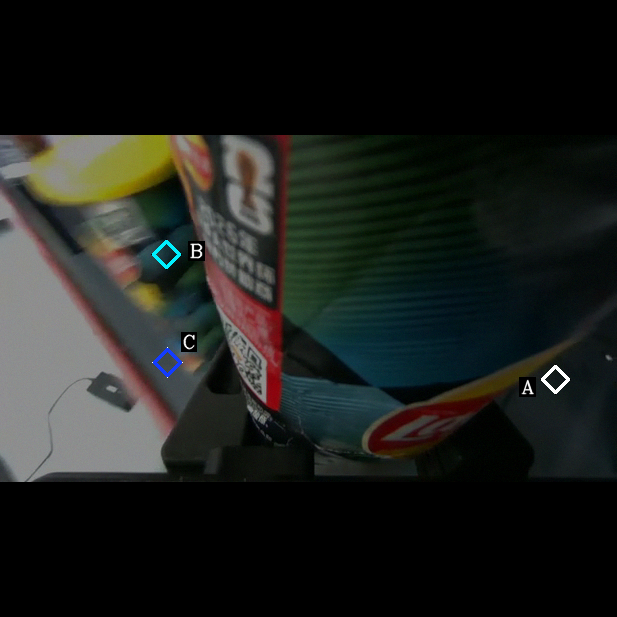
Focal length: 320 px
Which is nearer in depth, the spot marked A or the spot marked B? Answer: That would be the spot marked B.
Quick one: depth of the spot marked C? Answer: Its depth is about 31.5 cm.
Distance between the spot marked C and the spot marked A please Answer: 37.7 cm or so.
